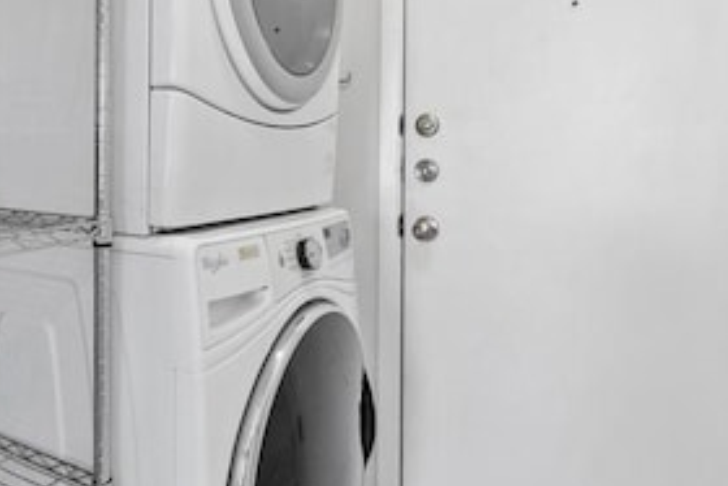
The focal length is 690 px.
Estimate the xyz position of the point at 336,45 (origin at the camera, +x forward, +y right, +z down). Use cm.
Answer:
(149, -6, -43)

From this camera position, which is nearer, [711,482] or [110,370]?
[110,370]

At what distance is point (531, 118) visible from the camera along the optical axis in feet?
6.26

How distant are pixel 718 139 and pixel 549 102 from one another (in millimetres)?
347

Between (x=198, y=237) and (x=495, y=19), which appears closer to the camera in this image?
(x=198, y=237)

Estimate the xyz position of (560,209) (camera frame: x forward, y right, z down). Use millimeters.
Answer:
(1914, 454, -97)

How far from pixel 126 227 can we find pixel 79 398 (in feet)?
1.00

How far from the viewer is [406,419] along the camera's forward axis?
2124 mm

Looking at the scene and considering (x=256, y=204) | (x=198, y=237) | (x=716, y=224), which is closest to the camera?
(x=198, y=237)

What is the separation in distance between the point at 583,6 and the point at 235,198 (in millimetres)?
1091

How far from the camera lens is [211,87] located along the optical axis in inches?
42.5

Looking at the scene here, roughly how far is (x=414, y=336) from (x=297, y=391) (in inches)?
31.3

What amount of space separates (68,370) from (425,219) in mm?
1158

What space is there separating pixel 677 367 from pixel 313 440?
2.96 feet

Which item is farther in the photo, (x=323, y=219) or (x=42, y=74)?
(x=323, y=219)

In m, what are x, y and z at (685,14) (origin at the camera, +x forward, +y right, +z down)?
(1.76, 0.69, -0.53)

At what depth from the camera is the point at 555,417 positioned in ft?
6.48

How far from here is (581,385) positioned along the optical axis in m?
1.94

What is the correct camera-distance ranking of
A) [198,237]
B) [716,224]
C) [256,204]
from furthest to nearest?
1. [716,224]
2. [256,204]
3. [198,237]

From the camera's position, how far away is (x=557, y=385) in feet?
6.45

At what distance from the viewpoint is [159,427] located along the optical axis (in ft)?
3.45

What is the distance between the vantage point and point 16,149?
114 centimetres

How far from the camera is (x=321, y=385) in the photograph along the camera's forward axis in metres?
1.42
